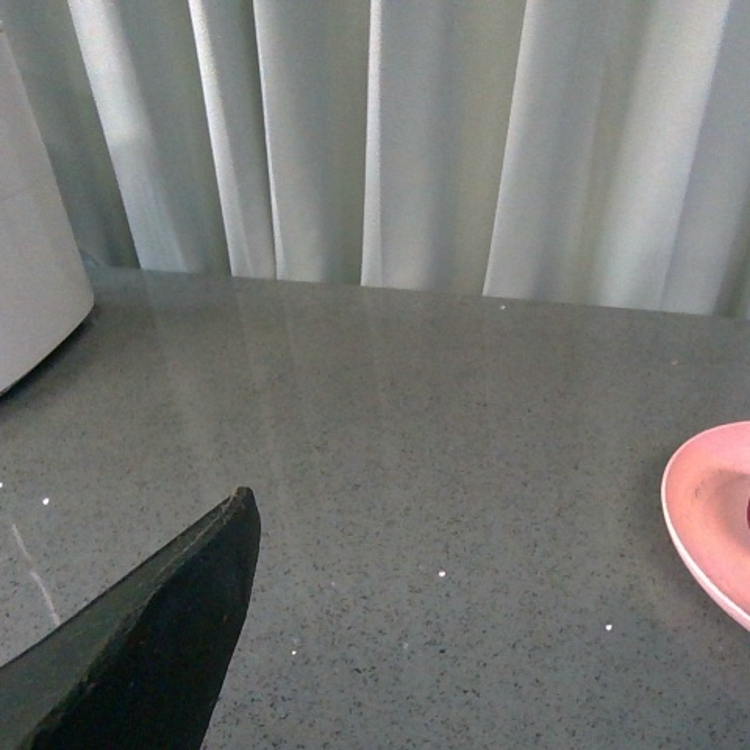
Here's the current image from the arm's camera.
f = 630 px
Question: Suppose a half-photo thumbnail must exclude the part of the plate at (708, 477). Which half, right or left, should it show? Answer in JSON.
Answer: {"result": "left"}

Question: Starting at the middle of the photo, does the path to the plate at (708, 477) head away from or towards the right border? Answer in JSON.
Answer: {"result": "towards"}

